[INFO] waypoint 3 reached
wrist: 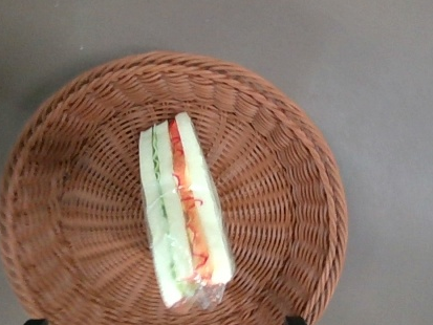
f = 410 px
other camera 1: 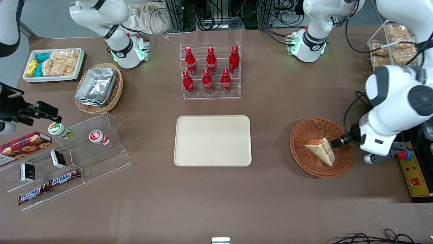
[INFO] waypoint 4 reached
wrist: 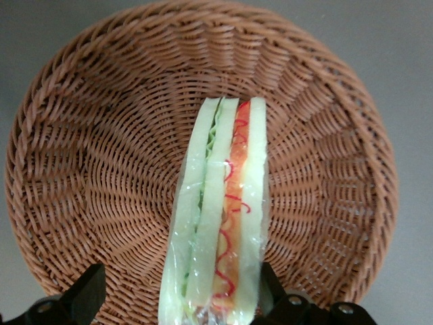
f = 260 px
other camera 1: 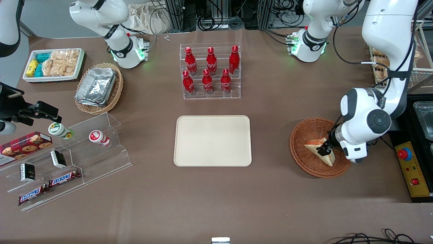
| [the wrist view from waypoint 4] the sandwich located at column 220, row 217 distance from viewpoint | 5.7 inches |
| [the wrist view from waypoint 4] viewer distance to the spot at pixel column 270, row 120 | 8.3 inches |
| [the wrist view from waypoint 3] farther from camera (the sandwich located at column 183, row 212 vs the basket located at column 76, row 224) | the basket |
